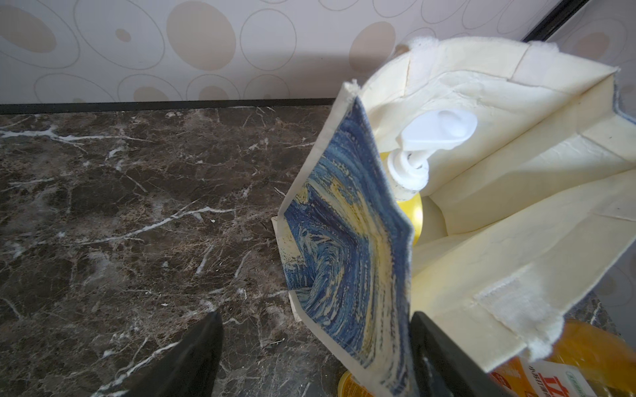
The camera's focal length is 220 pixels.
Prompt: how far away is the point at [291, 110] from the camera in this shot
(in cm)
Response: 48.4 cm

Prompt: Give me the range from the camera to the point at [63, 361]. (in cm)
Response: 25.4 cm

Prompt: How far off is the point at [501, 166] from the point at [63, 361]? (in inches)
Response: 23.1 in

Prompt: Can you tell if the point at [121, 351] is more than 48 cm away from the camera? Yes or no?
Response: No

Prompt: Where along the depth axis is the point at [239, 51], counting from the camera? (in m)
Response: 0.407 m

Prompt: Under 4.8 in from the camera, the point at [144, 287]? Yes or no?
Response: No

